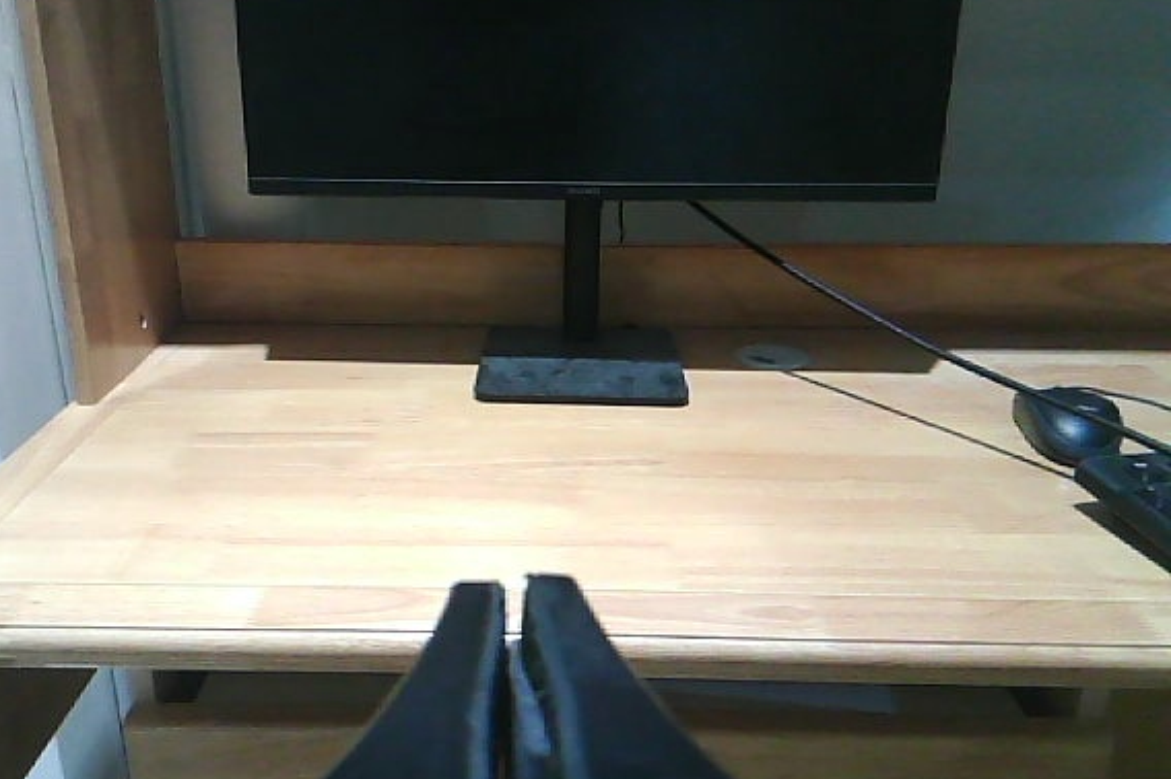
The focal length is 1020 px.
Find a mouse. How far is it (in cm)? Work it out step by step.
Pixel: (1068, 421)
Edge pixels: (1019, 426), (1108, 426)
Span in the image = 1108 - 1019 = 89 px
Actual span ≈ 6.5 cm
Depth = focal length × actual span / span in the image = 1020 × 6.5 / 89 = 74.5 cm
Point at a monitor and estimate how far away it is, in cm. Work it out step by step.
Pixel: (594, 60)
Edge pixels: (248, 168), (937, 168)
Span in the image = 937 - 248 = 689 px
Actual span ≈ 53.2 cm
Depth = focal length × actual span / span in the image = 1020 × 53.2 / 689 = 78.8 cm
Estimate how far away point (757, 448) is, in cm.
73.9
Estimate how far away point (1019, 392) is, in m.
0.750
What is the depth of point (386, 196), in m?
0.815
